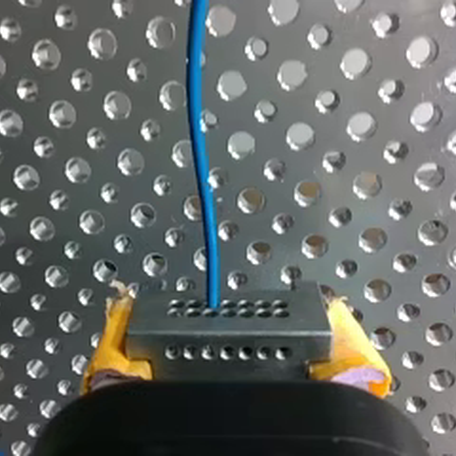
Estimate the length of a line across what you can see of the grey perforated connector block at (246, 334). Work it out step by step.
Real size ~ 4.1 cm
Edges: (126, 343), (328, 329)
Size in the image = sqrt((328 - 126)**2 + (343 - 329)**2) = 202 px
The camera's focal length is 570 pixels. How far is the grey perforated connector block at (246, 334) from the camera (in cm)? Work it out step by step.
Distance from the camera = focal length * real size / size in the image = 570 * 4.1 / 202 = 11.6 cm
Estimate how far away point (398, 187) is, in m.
0.194
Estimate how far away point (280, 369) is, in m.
0.115
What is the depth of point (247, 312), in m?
0.121
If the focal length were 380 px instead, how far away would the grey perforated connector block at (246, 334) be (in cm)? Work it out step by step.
Distance from the camera = focal length * real size / size in the image = 380 * 4.1 / 202 = 7.7 cm
